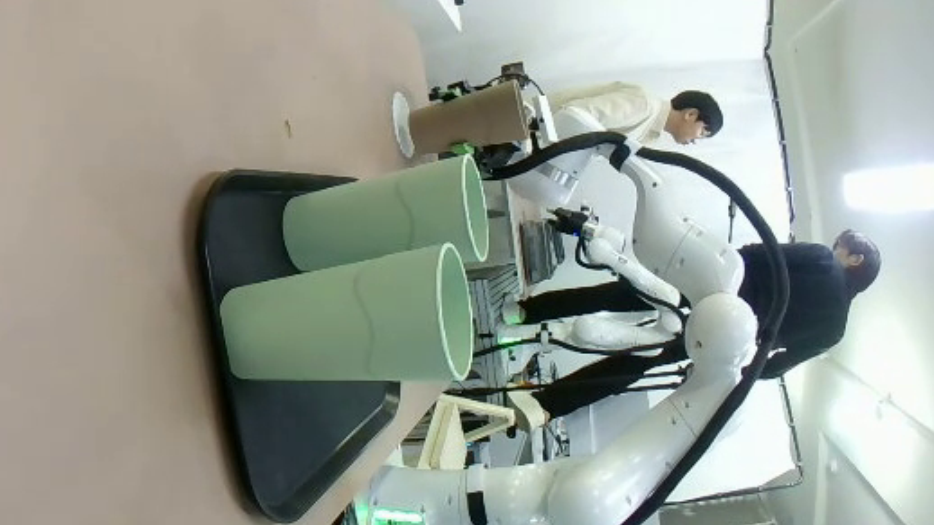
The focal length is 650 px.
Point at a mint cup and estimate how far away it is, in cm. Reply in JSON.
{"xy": [428, 204], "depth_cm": 46.0}
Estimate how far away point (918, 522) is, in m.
2.52
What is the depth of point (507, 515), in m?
0.85
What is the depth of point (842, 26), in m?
3.00
